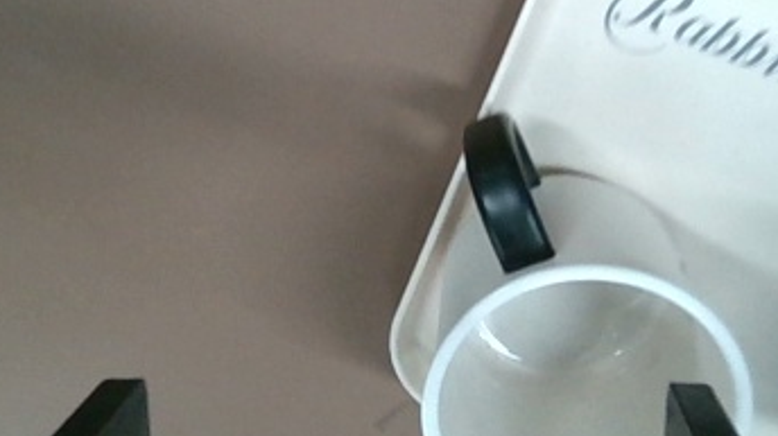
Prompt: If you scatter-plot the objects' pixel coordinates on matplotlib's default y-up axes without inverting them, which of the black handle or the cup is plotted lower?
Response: the black handle

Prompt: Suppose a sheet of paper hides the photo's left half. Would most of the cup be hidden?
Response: no

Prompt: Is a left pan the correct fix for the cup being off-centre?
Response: no

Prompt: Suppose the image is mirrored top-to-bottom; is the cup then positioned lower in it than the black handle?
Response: no

